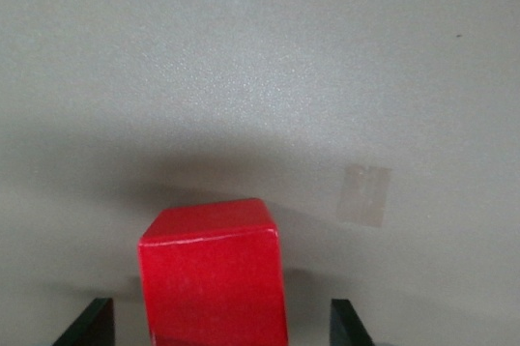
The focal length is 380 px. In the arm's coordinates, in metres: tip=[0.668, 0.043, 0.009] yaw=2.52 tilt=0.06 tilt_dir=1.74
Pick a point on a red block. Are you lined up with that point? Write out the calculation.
Red block: at (213, 283)
Where the gripper would land: (223, 308)
Error right in the image: about -0.002 m
Error up in the image: about 0.025 m
Image right, in the arm's axes = (cos(yaw), sin(yaw)) = (cos(2.52), sin(2.52)) = (-0.813, 0.582)
Image up, in the arm's axes = (-sin(yaw), cos(yaw)) = (-0.582, -0.813)
Move = error right * image right + error up * image up = -0.002 * (-0.813, 0.582) + 0.025 * (-0.582, -0.813) = (-0.013, -0.021) m
New position = tip + move = (0.668, 0.043) + (-0.013, -0.021) = (0.655, 0.022) m
Distance to move = sqrt((-0.013)^2 + (-0.021)^2) = 0.025 m
Lined up (within 0.02 m)? 0.025 >= 0.02, so no
